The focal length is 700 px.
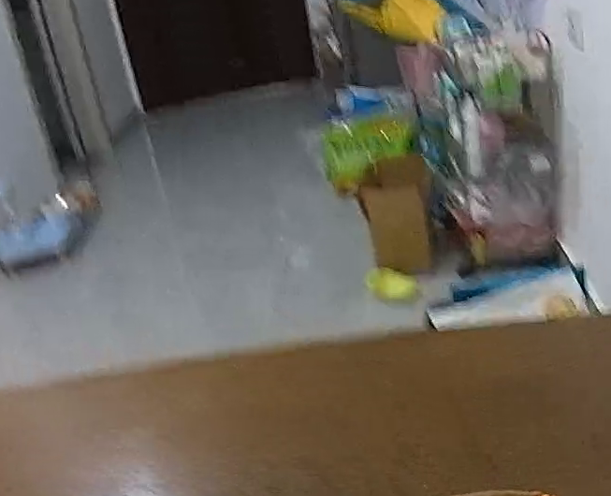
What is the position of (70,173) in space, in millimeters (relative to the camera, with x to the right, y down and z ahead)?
(-1211, -438, 3509)

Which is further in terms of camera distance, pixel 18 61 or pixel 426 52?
pixel 18 61

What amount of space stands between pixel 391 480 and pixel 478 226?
1.659 metres

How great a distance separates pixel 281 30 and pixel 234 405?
4.282 m

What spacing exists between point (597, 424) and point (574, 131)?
1426 mm

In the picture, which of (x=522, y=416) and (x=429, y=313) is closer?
(x=522, y=416)

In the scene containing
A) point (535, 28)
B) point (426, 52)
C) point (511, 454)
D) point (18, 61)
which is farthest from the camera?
point (18, 61)

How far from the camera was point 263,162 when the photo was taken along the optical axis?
3.207 metres

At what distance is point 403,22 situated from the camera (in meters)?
2.303

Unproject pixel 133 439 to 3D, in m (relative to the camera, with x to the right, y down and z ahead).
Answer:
(-0.087, 0.093, 0.332)

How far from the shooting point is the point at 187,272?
2312 millimetres

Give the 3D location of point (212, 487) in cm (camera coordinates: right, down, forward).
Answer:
(-4.2, 10.4, 29.1)

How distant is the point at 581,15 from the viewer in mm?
1389

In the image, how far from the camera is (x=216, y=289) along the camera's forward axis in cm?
216.7

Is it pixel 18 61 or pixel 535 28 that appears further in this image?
pixel 18 61

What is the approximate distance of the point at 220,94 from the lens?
4.527m

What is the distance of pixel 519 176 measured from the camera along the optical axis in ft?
5.894

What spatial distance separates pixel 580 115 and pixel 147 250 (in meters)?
1.625

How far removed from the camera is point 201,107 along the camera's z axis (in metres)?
4.480

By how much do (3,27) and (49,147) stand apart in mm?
662

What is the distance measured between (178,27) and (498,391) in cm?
439.3

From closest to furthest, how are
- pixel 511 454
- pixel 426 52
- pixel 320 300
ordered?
pixel 511 454, pixel 320 300, pixel 426 52

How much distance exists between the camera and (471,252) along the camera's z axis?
1920mm
